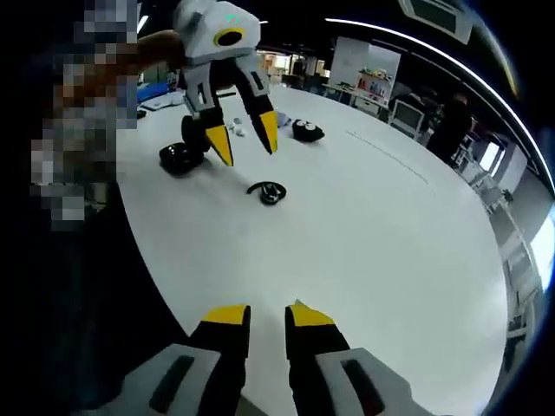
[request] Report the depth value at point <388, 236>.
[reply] around 0.210 m
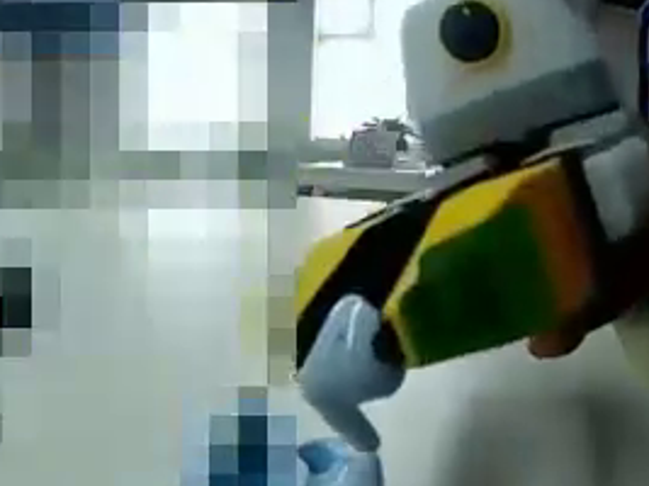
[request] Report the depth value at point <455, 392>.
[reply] around 0.213 m
